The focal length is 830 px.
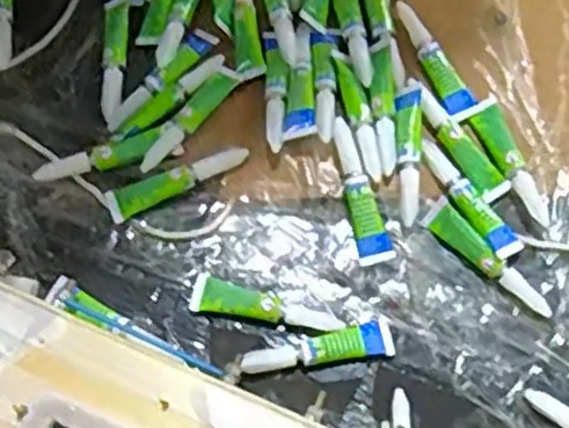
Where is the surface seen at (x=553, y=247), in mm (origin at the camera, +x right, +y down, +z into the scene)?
(148, 19, 456)

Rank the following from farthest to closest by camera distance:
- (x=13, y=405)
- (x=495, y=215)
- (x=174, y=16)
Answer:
(x=174, y=16) > (x=495, y=215) > (x=13, y=405)

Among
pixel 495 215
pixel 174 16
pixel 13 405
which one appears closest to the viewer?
pixel 13 405

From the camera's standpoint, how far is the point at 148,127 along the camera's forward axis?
1.547 feet

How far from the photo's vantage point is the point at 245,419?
385mm

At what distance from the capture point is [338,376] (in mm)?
429

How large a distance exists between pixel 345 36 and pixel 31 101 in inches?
7.47

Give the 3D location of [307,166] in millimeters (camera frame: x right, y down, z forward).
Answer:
(13, -26, 461)

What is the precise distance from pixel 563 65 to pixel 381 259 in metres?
0.167

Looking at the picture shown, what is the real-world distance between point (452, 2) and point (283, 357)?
0.242 meters

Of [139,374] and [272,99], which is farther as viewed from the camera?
[272,99]

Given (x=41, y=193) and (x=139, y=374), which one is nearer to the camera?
(x=139, y=374)

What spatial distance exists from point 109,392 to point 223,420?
0.056 metres

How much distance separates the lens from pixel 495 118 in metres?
0.477

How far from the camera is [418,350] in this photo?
0.435m

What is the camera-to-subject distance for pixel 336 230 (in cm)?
45.5

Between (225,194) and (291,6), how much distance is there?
4.82 inches

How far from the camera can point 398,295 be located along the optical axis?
1.461ft

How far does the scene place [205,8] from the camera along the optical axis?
0.499 meters

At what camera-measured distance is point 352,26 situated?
0.487 meters

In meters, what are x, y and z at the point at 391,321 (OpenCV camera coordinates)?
(0.057, 0.058, 0.441)

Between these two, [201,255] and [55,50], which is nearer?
[201,255]

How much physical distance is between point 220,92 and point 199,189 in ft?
0.202
